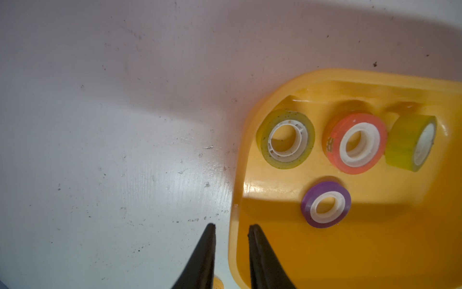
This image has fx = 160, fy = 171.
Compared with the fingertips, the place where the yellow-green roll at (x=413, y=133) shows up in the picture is higher.
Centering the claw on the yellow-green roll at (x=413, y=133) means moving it 164 mm to the right and 30 mm up.
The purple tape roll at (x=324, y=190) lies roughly 128 mm from the fingertips.
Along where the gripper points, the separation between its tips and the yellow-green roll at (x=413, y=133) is 71 mm.
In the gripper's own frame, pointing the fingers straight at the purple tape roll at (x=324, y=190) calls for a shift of 101 mm to the right and 33 mm down.
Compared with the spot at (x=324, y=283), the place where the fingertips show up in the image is higher.
